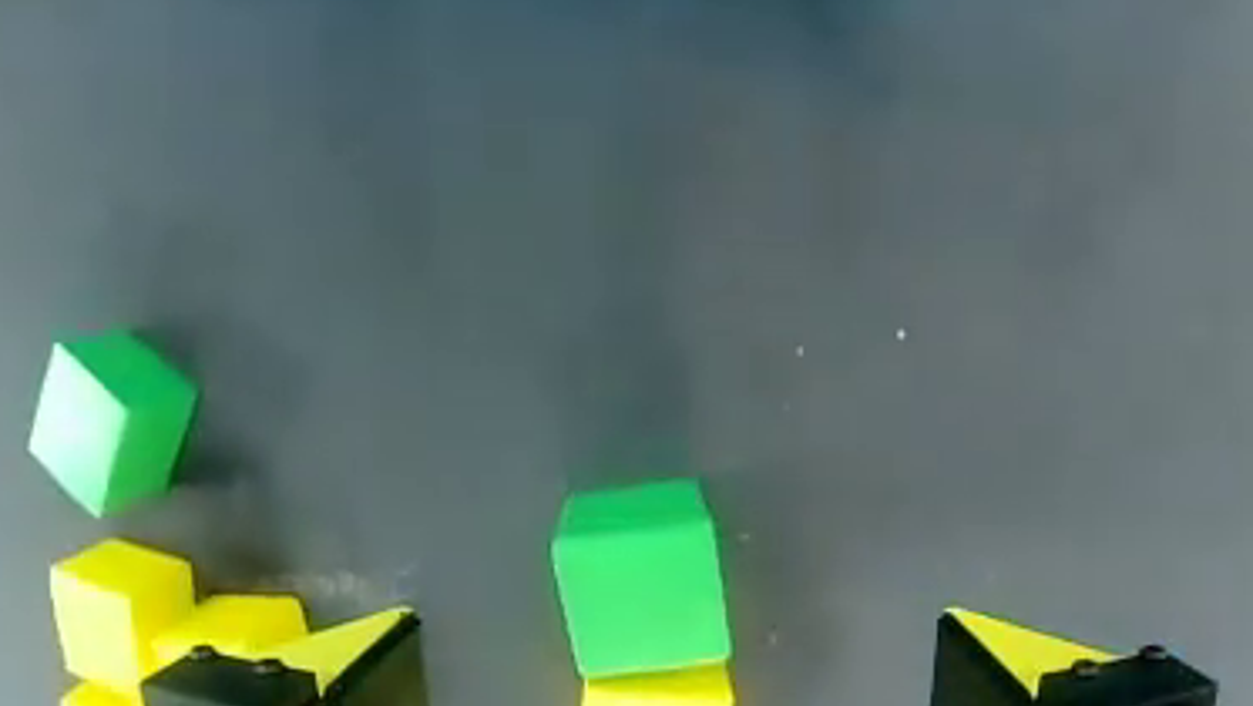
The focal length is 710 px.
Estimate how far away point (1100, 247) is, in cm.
14.9
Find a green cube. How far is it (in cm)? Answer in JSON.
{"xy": [639, 590], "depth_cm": 12.0}
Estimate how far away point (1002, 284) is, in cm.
14.9
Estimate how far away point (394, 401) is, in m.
0.143
